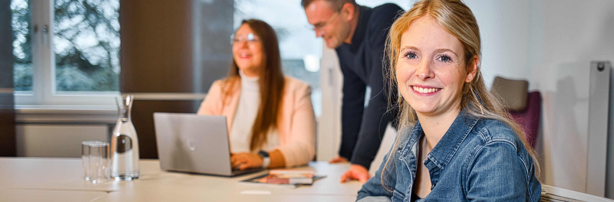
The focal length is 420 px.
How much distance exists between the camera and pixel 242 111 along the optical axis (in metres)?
2.15

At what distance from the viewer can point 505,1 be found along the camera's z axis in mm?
2193

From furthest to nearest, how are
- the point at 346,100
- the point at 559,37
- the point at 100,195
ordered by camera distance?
the point at 346,100, the point at 559,37, the point at 100,195

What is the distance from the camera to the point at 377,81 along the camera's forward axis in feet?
4.83

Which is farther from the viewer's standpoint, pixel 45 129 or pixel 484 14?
pixel 45 129

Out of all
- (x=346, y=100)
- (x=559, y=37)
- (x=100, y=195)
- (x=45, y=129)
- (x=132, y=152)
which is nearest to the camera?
(x=100, y=195)

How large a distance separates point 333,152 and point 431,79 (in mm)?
2268

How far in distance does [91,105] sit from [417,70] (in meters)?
2.85

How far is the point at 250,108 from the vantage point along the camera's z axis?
7.01 ft

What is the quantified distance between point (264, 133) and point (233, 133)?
19 centimetres

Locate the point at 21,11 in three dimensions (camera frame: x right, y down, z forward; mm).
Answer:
(-1937, -603, 2828)

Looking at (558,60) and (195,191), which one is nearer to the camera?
(195,191)

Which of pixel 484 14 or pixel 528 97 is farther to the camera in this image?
pixel 484 14

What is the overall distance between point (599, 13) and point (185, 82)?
7.96 ft

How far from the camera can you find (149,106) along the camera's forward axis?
9.70 feet

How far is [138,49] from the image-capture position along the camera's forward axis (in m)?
2.95

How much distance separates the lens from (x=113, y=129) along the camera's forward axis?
2.87 meters

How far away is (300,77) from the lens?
3057 millimetres

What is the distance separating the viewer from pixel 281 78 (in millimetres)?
2072

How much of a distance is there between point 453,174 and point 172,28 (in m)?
2.58

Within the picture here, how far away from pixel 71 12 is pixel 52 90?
586mm

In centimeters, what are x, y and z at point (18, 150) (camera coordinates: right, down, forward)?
(-199, 34, 287)

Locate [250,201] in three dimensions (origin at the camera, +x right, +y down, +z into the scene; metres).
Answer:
(-0.15, 0.26, 1.09)
